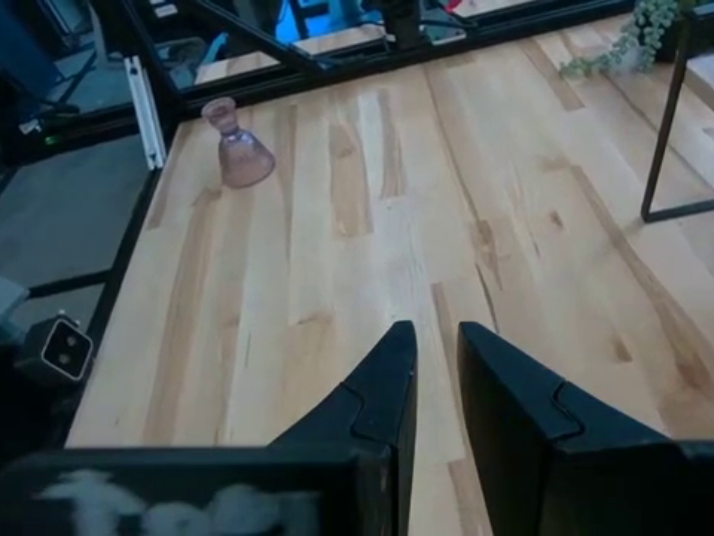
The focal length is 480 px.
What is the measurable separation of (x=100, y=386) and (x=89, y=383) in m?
0.013

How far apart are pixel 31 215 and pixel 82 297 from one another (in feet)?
7.373

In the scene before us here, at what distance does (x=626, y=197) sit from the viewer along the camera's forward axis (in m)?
0.430

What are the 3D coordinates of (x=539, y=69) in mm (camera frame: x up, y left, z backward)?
(260, -239, -610)

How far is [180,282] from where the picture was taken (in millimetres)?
512

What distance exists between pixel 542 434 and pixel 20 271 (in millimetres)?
2486

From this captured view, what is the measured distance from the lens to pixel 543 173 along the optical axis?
18.90 inches

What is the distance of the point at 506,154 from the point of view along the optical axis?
0.515 metres

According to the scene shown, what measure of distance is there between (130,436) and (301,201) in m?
0.282

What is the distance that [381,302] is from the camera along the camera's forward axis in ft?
1.398

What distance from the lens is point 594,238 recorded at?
16.14 inches

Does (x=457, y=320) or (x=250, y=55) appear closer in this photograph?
(x=457, y=320)

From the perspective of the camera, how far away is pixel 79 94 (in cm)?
321.1

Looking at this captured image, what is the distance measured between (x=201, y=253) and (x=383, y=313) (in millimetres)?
226

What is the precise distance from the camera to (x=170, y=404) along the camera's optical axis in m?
0.415

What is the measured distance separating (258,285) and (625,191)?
0.363 metres

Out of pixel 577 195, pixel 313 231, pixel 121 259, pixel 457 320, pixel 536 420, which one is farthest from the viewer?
pixel 121 259

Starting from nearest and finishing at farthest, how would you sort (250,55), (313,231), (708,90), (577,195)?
(708,90) → (577,195) → (313,231) → (250,55)

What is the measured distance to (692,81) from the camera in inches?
11.76

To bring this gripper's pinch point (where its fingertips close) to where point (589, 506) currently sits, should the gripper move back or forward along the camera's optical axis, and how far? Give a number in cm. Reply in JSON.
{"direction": "back", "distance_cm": 5.8}

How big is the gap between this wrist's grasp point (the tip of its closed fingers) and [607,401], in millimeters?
269

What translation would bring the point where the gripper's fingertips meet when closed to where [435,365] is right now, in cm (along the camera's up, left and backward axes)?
(-5.8, -4.1, -26.4)

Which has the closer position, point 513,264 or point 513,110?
point 513,264

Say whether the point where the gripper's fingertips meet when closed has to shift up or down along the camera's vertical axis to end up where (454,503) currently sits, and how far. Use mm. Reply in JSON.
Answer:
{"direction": "down", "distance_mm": 133}

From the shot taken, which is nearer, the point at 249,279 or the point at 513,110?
the point at 249,279

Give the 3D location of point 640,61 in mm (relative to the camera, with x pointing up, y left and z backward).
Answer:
(249, -342, -549)

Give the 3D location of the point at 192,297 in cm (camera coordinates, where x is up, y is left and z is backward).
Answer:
(-2.8, 16.0, -49.2)
